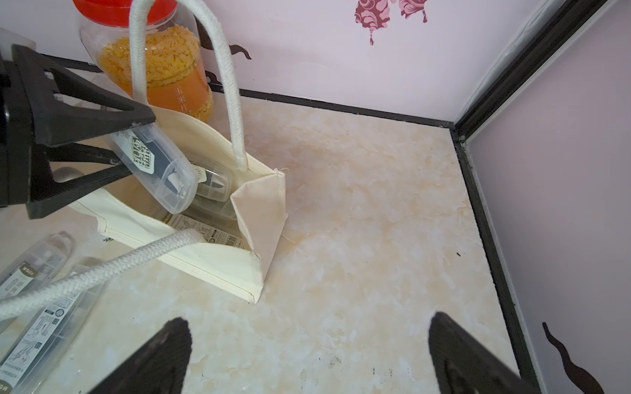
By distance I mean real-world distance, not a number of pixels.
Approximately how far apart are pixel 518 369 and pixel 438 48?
0.496m

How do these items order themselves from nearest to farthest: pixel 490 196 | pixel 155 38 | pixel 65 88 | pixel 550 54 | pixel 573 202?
pixel 65 88 < pixel 155 38 < pixel 573 202 < pixel 550 54 < pixel 490 196

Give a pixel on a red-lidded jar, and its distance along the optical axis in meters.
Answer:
(155, 62), 0.312 meters

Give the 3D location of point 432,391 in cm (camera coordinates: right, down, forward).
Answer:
(14.6, 22.7, 32.3)

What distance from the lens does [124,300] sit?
30.7 centimetres

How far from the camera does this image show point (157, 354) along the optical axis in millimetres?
79

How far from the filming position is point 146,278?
0.322 m

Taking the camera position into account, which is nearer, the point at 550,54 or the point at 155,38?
the point at 155,38

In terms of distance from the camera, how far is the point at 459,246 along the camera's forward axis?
0.421 metres

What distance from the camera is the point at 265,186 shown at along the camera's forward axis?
0.259 metres

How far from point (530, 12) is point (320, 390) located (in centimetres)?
62.3

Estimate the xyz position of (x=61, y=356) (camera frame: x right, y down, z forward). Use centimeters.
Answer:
(-27.9, 16.3, 27.2)

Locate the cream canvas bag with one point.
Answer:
(213, 260)

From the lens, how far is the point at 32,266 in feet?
0.960

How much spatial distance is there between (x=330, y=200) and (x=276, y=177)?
0.590 ft

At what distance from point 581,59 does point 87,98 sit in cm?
60.9

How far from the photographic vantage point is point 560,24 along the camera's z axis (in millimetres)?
379

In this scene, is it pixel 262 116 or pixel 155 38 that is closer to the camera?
pixel 155 38

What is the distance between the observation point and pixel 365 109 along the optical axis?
0.561 m
